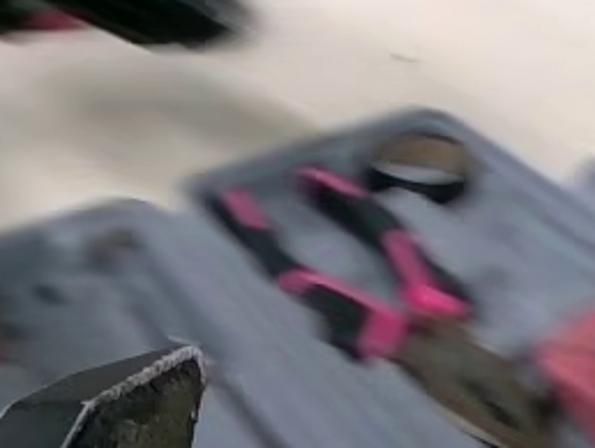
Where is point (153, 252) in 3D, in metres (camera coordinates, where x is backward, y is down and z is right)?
(-0.304, 0.010, -0.046)

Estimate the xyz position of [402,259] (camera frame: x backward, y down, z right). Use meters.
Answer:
(-0.285, 0.011, 0.033)

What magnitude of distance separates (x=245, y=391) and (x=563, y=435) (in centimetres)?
8.8

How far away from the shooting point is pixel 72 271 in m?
0.308

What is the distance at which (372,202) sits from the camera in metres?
0.315

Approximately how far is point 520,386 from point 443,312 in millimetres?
34

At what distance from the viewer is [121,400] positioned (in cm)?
8.2

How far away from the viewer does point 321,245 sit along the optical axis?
30.1 cm

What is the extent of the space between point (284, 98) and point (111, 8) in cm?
14.6

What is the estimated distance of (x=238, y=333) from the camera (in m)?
0.267

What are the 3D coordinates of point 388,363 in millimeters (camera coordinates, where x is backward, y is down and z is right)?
(-253, 39, 26)

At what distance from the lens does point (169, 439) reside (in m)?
0.093

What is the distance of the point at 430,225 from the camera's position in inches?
12.29

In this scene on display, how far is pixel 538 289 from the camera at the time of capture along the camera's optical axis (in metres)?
0.285

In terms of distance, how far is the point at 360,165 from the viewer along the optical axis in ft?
1.114
